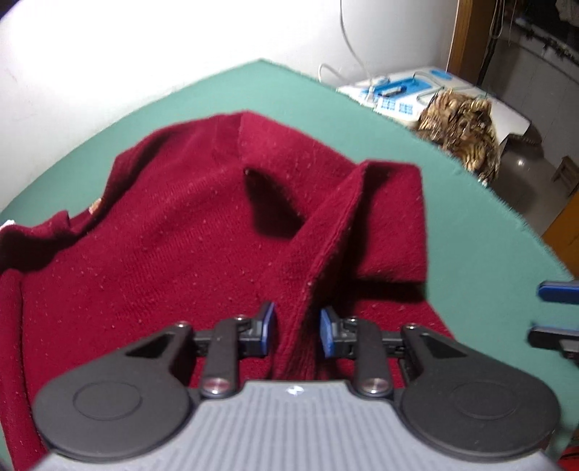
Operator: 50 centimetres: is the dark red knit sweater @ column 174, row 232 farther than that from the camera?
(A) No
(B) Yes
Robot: A
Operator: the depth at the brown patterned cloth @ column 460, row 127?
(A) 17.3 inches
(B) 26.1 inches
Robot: A
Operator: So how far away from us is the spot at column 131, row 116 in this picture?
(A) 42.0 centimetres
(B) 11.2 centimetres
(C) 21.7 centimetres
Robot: A
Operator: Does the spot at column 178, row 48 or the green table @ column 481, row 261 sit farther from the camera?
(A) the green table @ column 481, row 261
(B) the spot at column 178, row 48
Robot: B
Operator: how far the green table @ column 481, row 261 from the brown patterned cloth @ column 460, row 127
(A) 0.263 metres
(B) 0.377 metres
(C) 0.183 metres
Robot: B
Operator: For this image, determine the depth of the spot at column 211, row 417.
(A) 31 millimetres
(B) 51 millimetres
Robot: B
